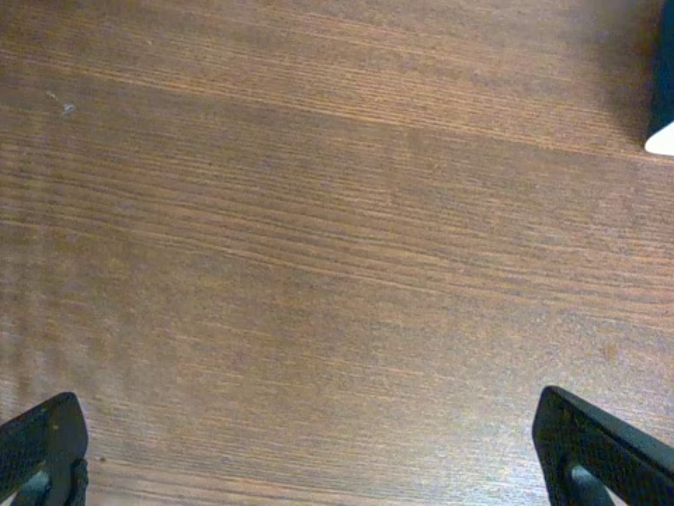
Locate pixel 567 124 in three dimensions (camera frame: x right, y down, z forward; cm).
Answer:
(15.0, -8.4, 30.4)

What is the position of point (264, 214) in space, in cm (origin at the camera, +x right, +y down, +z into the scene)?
(-4.7, -2.5, 29.5)

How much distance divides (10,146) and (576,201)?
374mm

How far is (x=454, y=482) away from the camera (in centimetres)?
29.1

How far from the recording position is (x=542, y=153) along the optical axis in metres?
0.303

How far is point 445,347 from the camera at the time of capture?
0.295 metres

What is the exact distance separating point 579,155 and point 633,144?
0.120ft

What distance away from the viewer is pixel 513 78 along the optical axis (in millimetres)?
304

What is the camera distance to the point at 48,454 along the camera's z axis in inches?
3.14

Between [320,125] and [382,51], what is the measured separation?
0.065 meters

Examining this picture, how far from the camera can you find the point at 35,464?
76mm

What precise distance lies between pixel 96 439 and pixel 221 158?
0.653 ft

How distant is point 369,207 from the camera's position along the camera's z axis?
0.297 m

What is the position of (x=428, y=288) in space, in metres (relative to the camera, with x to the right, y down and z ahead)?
(0.058, 0.023, 0.296)

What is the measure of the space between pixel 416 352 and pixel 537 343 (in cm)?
7.7

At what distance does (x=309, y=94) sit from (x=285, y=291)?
0.426 feet

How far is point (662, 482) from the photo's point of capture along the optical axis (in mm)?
66

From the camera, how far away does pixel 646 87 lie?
0.307 metres
